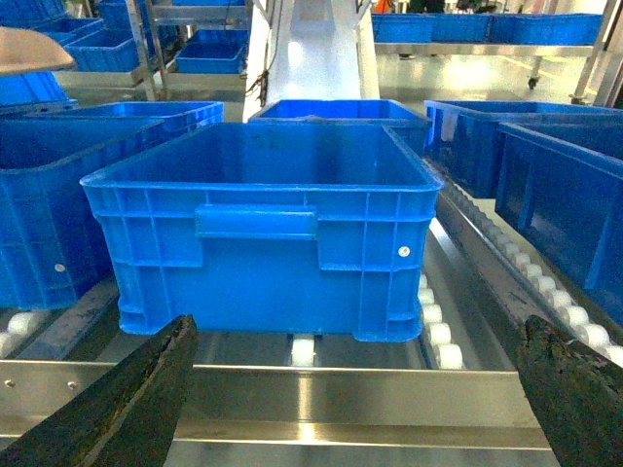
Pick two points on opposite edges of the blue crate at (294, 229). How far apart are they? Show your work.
Real size ≈ 29.2 cm
Edge pixels: (102, 224), (426, 234)
Size in the image = √((426 − 102)² + (234 − 224)²) = 324 px
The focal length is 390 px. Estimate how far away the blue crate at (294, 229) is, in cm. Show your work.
Distance from the camera = focal length × real size / size in the image = 390 × 29.2 / 324 = 35.1 cm
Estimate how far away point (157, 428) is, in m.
0.08
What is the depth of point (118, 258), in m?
0.37
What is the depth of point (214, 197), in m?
0.33
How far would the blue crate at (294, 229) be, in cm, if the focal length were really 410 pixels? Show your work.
Distance from the camera = focal length × real size / size in the image = 410 × 29.2 / 324 = 37.0 cm
